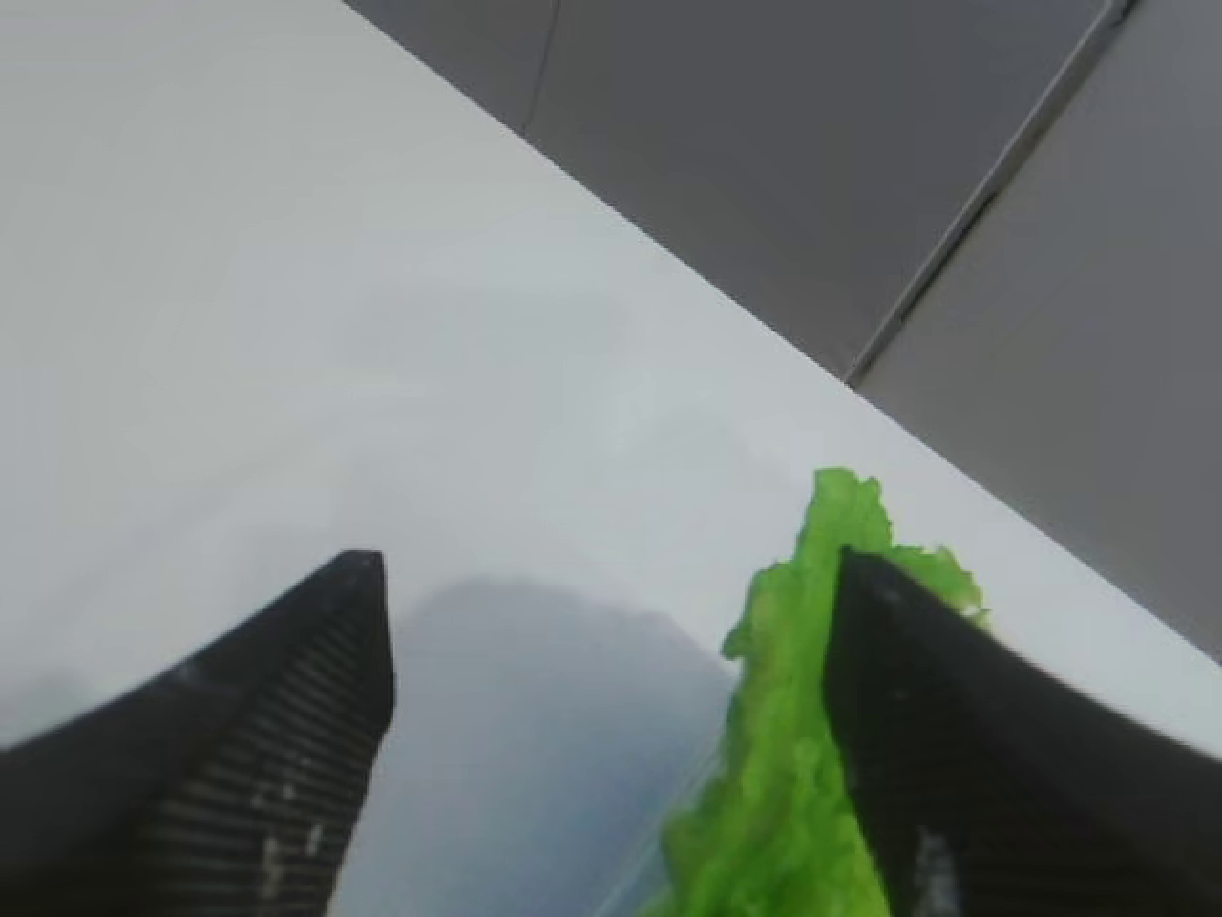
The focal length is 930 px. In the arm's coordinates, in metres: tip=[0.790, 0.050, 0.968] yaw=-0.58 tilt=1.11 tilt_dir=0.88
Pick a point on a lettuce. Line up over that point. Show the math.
Lettuce: at (793, 767)
Where the gripper would land: (486, 895)
Gap right in the image: about 0.034 m
Gap up in the image: about -0.006 m, after correcting for the viewing angle (in raw pixels, the point is above the landing spot)
Image right, in the arm's axes = (cos(yaw), sin(yaw)) = (cos(-0.58), sin(-0.58)) = (0.836, -0.548)
Image up, in the arm's axes = (-sin(yaw), cos(yaw)) = (0.548, 0.836)
Move = gap right * image right + gap up * image up = 0.034 * (0.836, -0.548) + (-0.006) * (0.548, 0.836) = (0.025, -0.024) m
Target = tip + move = (0.790, 0.050) + (0.025, -0.024) = (0.815, 0.026) m
Length of the move = sqrt(0.025^2 + (-0.024)^2) = 0.035 m
Lined up before the move (within 0.02 m)? 0.035 >= 0.02, so no
